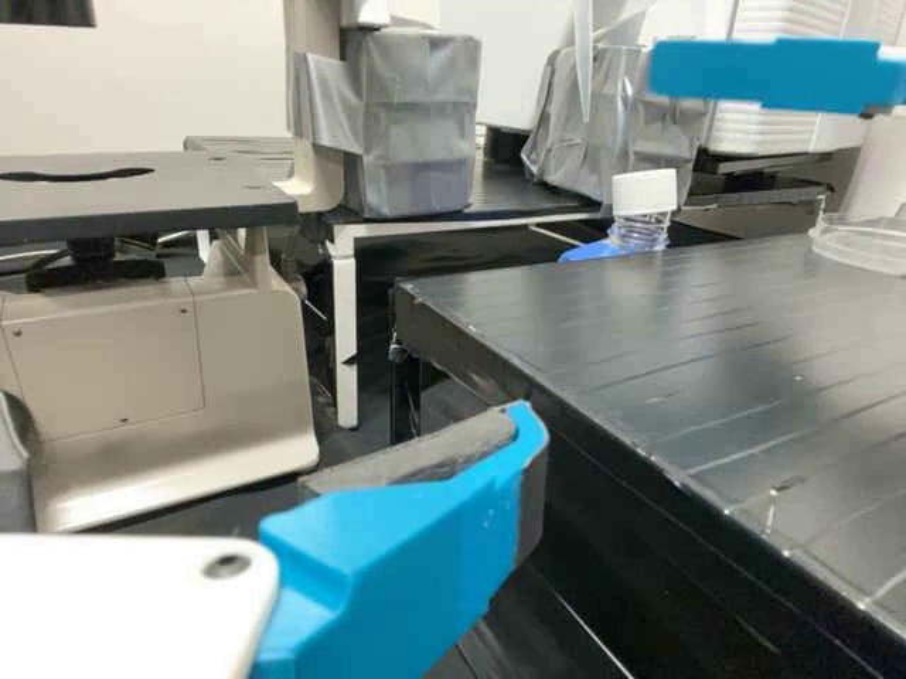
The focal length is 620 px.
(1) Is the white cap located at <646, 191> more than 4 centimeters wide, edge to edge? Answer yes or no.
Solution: no
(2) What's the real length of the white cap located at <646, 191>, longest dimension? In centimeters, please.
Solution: around 3.7 centimeters
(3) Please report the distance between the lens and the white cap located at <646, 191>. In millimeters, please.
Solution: About 381 millimeters.
